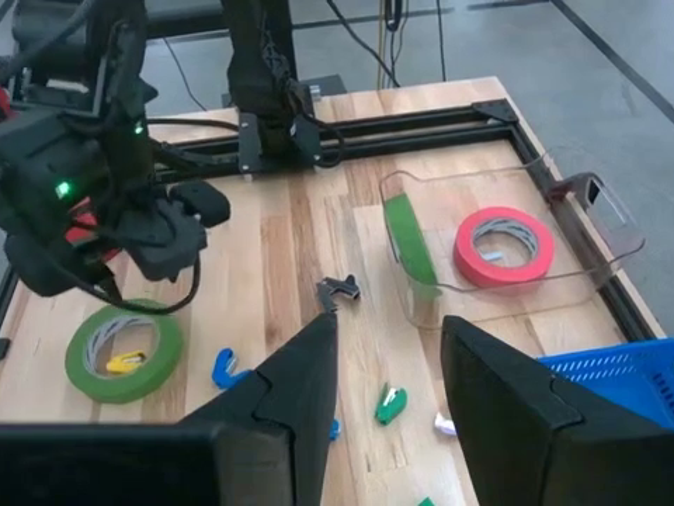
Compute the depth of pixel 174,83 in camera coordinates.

2.52 m

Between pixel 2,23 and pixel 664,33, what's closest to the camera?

pixel 664,33

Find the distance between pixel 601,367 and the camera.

0.45 m

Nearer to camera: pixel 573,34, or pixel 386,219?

pixel 386,219

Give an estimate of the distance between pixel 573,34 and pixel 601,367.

2.87 m

